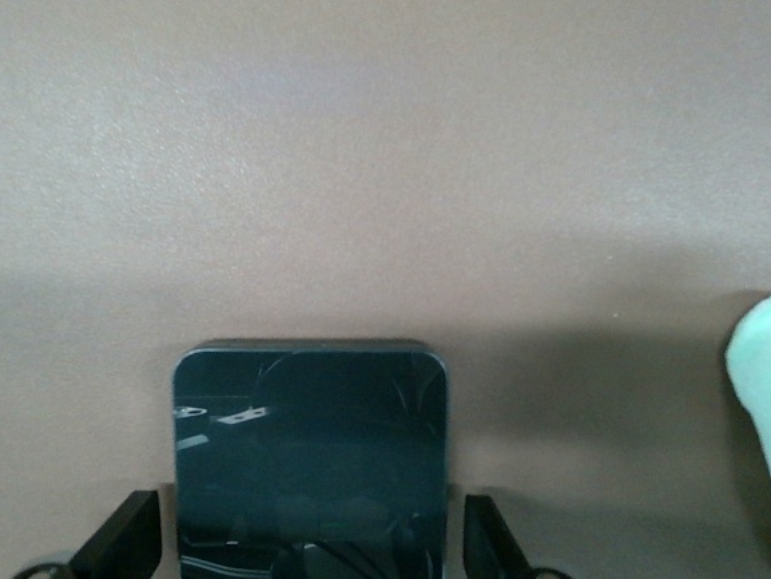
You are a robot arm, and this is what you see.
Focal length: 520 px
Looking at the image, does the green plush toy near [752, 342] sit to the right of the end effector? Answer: yes
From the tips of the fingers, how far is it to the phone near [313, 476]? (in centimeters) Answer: 3.2 cm
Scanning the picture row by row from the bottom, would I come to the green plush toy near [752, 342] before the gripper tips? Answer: no
